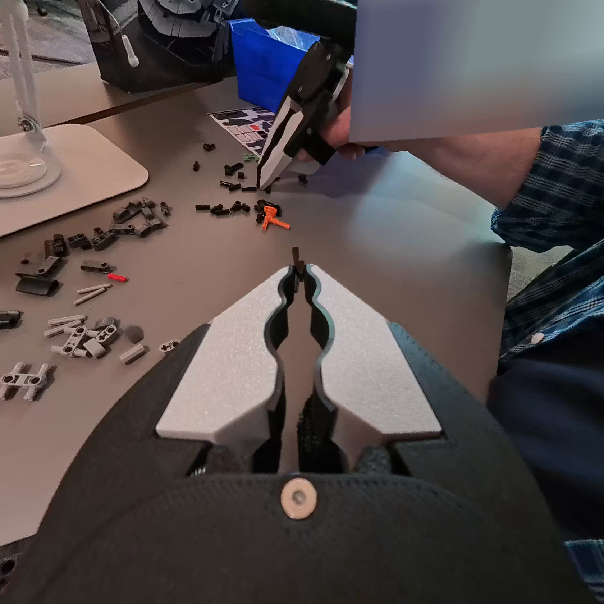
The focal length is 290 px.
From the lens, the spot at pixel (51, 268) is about 9.7 in away.
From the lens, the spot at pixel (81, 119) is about 15.7 in away.
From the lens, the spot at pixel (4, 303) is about 9.0 in away.
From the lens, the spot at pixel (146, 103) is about 18.0 in away.
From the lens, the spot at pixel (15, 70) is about 11.4 in away.
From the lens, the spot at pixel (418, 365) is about 3.2 in away.
